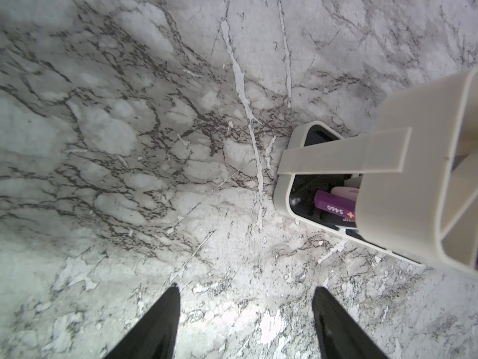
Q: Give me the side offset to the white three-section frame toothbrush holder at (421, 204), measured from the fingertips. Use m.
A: right by 0.065 m
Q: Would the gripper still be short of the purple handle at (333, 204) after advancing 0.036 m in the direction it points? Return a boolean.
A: true
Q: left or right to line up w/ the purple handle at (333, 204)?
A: right
